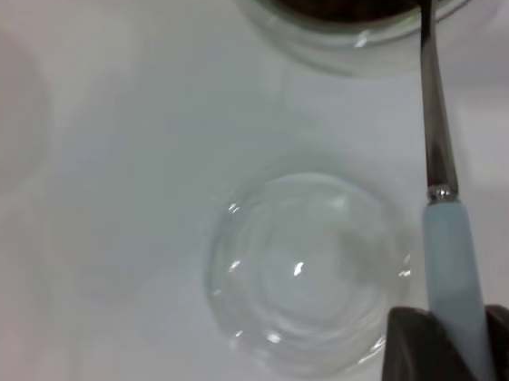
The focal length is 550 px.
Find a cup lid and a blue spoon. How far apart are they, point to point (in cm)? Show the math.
Cup lid: at (309, 275), depth ≈ 24.3 cm
Blue spoon: at (453, 265), depth ≈ 9.8 cm
Gap in the image plane ≈ 2.3 cm
Depth gap = 24.3 - 9.8 = 14.5 cm
Straight-line distance = √(gap in the image plane² + depth gap²) = √(2.3² + 14.5²) = 14.7 cm
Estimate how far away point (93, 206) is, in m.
0.268
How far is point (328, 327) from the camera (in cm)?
24.4
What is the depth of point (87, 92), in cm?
26.0
